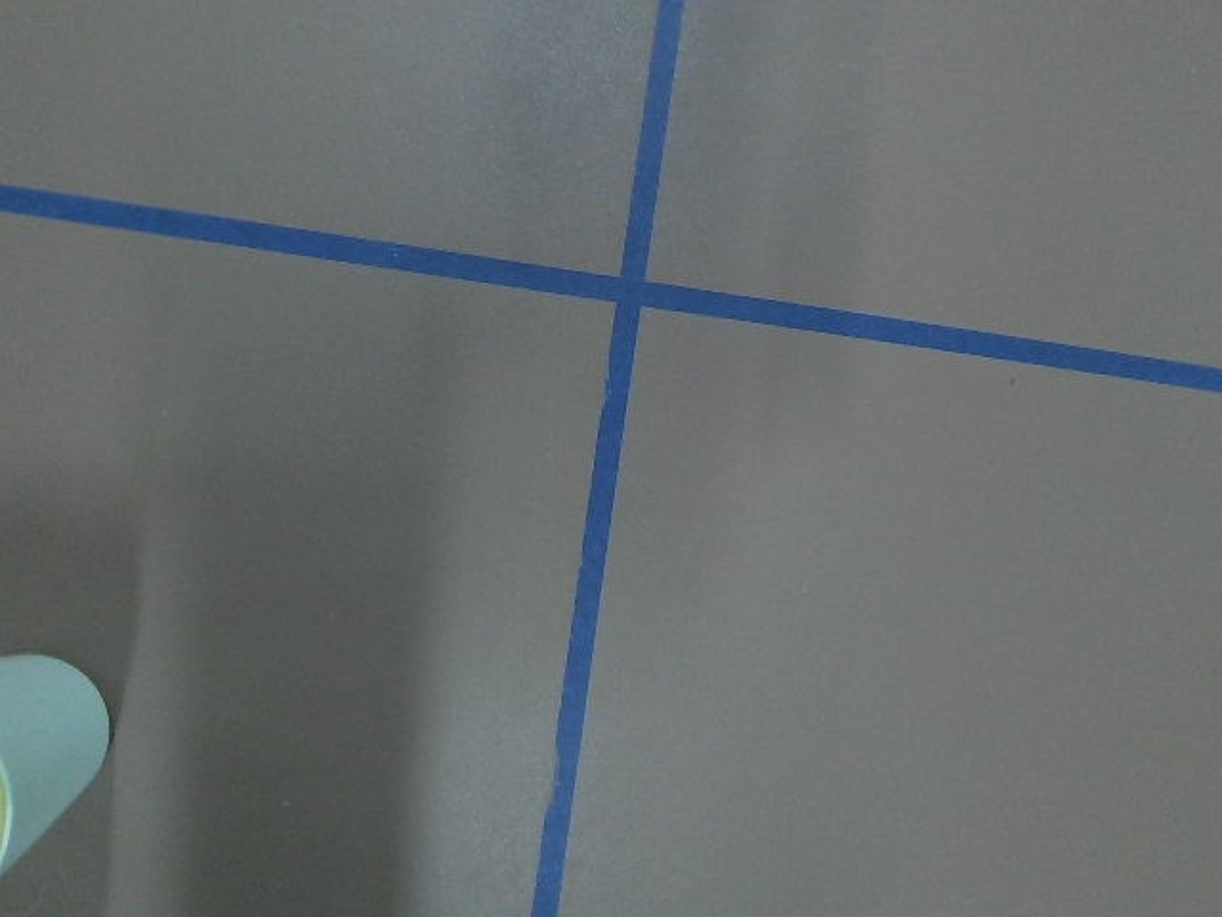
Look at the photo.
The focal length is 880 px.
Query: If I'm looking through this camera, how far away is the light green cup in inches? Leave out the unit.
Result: 11.3
